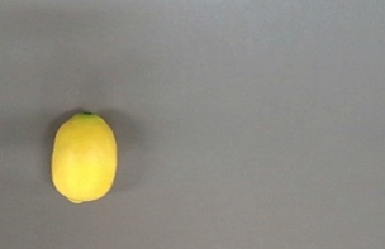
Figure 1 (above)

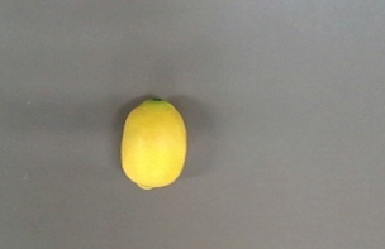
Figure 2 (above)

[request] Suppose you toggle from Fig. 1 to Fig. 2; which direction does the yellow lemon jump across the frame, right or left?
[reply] Right.
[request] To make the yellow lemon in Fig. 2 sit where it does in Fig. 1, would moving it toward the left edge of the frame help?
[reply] Yes.
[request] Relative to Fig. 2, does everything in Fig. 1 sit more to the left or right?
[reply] Left.
